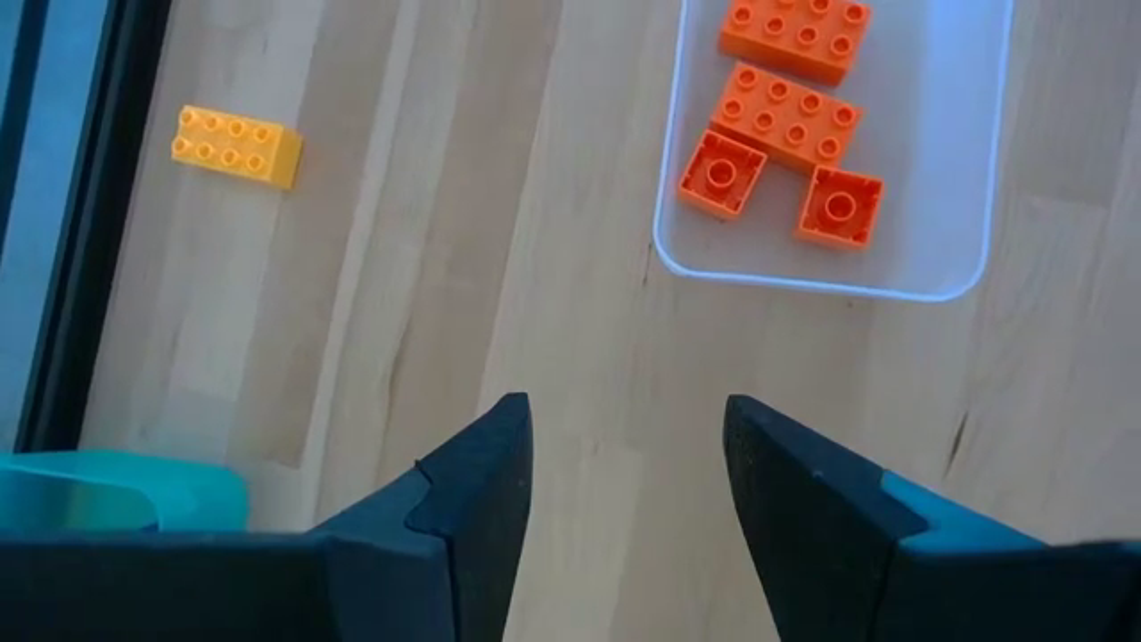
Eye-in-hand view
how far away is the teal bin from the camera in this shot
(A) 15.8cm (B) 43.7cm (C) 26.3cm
(C)

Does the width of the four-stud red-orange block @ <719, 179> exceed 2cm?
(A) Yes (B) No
(A)

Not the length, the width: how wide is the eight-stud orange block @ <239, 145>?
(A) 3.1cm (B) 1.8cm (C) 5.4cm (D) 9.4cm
(A)

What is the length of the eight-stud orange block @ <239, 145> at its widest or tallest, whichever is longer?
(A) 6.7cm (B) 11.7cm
(A)

